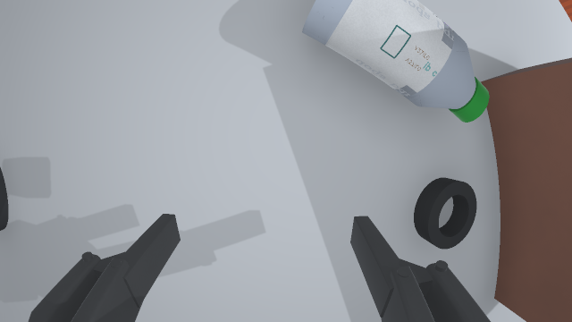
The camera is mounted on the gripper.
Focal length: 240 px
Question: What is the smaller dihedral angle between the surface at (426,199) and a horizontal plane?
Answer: About 90°

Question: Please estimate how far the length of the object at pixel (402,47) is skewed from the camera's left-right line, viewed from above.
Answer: About 28°

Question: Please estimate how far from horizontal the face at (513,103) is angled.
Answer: About 90°

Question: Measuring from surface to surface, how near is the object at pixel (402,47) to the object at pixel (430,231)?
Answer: About 0.041m

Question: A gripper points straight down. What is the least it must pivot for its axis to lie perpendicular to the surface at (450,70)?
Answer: About 25°

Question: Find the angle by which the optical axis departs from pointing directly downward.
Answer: About 7°

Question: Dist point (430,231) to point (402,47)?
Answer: About 0.118m

